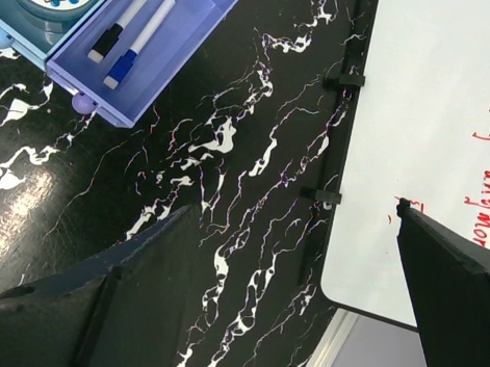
the whiteboard @ (445, 28) horizontal side vs hand:
right
TCP approach distance the whiteboard @ (445, 28):
13.6in
